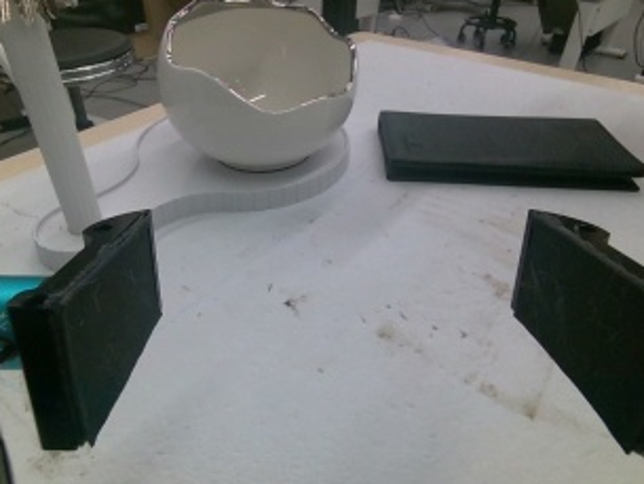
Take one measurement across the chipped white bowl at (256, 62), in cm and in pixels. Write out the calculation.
Actual size ≈ 12.6 cm
Edges: (161, 48), (347, 115)
Size in pixels = √((347 - 161)² + (115 - 48)²) = 198 px
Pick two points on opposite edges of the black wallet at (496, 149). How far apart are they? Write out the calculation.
Actual size ≈ 18.8 cm
Edges: (384, 145), (633, 155)
Size in pixels = √((633 - 384)² + (155 - 145)²) = 249 px
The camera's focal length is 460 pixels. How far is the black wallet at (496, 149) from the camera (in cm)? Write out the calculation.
Distance = focal length × actual size / size in pixels = 460 × 18.8 / 249 = 34.7 cm
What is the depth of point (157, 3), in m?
2.468
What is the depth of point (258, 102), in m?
0.365
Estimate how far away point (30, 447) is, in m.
0.178
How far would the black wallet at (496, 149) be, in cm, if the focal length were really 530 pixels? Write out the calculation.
Distance = focal length × actual size / size in pixels = 530 × 18.8 / 249 = 40.0 cm
